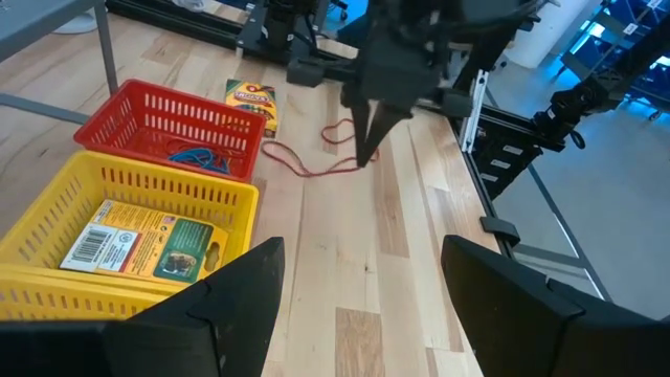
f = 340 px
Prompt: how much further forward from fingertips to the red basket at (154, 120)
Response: about 29.7 cm

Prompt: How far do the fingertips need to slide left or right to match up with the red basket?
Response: left 22.3 cm

